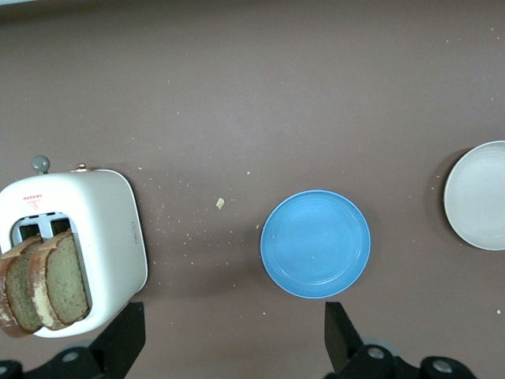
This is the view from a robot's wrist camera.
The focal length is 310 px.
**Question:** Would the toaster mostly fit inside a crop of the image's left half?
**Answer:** yes

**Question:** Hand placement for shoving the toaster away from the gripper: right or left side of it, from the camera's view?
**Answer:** right

